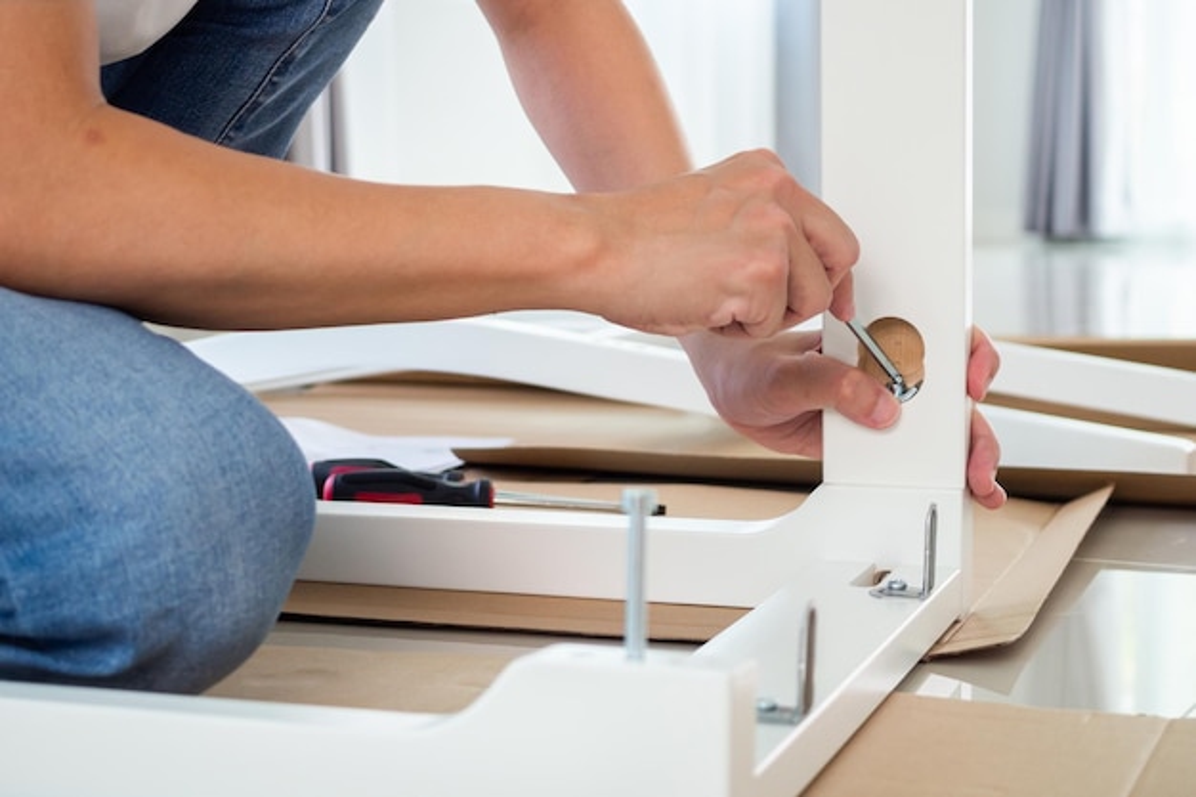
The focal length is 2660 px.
far object the allen key at (803, 677) vs the spot at (1097, 597) = the spot at (1097, 597)
depth at the screwdriver at (430, 490) = 1.49 metres
estimated depth of the assembly hardware at (637, 570) = 0.96 metres
